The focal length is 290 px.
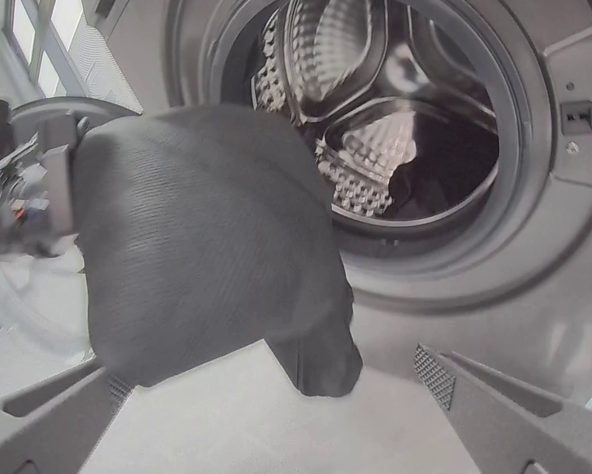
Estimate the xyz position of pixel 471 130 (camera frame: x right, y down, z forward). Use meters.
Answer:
(0.302, -0.172, 0.432)

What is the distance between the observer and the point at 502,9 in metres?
0.120

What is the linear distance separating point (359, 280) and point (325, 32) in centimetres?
43.3

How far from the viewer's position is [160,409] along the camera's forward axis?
2.163 ft

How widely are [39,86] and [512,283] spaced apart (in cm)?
401.3

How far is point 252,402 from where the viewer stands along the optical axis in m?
0.602

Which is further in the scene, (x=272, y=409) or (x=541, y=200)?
(x=272, y=409)

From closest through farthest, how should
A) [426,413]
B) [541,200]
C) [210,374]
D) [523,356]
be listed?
[541,200] → [523,356] → [426,413] → [210,374]

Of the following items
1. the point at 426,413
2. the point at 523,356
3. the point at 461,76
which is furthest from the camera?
the point at 426,413

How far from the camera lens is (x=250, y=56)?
283 mm

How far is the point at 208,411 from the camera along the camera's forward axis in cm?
61.6

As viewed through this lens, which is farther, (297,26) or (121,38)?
(297,26)

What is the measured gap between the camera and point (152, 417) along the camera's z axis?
64.6 centimetres

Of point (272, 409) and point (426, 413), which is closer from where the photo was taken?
point (426, 413)

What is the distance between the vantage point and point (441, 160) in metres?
0.448

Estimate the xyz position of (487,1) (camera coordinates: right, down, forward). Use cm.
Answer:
(11.9, -13.5, 12.1)

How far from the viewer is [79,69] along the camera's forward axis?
1.766 meters

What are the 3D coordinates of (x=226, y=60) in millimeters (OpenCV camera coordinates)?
(-66, -172, 246)

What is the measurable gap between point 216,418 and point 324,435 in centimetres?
25.6

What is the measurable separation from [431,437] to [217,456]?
1.350 feet

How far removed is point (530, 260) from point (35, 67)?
3.762 meters

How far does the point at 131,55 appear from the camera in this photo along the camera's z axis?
0.997 ft

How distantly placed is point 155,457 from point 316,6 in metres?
1.005
